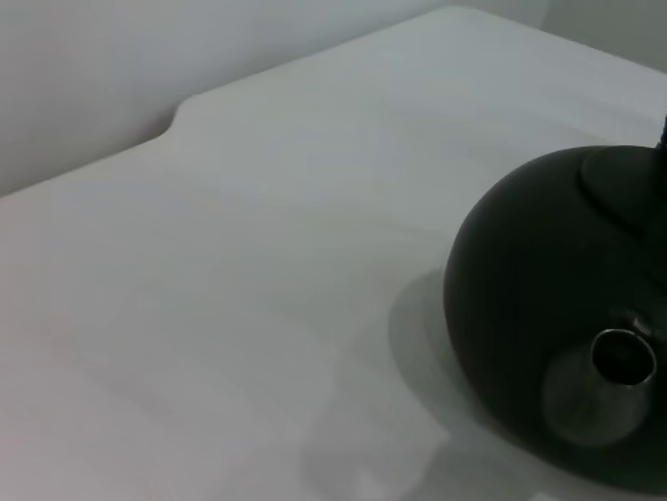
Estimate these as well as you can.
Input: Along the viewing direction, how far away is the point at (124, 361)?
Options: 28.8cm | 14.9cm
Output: 28.8cm
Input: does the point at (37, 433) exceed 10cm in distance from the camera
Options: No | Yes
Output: Yes
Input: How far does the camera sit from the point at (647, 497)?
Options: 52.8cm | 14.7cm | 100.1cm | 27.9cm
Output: 27.9cm
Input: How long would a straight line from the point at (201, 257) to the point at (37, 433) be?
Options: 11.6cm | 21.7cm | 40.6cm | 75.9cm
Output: 11.6cm
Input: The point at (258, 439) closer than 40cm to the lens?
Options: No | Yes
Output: Yes
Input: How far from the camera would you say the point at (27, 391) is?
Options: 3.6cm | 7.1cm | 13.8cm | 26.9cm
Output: 26.9cm
